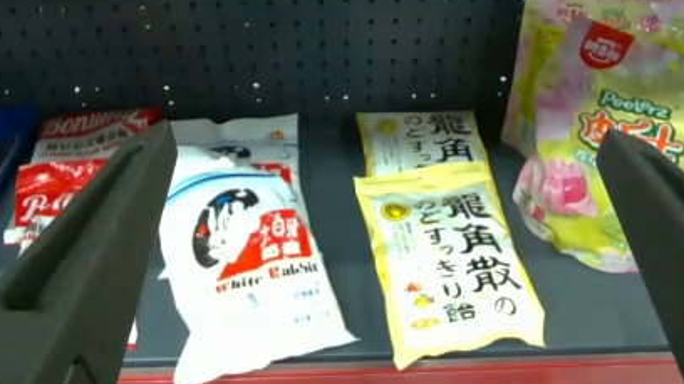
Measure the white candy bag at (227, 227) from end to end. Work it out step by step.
True span ≈ 18.0 cm
Edge pixels: (207, 154), (265, 364)
Span in the image = √((265 − 207)² + (364 − 154)²) = 218 px
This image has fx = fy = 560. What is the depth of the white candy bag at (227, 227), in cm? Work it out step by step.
Depth = focal length × true span / span in the image = 560 × 18.0 / 218 = 46.2 cm
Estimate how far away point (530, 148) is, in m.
0.574
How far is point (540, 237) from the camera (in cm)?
51.6
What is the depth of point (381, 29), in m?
0.542
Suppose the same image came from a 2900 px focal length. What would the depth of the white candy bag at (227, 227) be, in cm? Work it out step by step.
Depth = focal length × true span / span in the image = 2900 × 18.0 / 218 = 239.4 cm
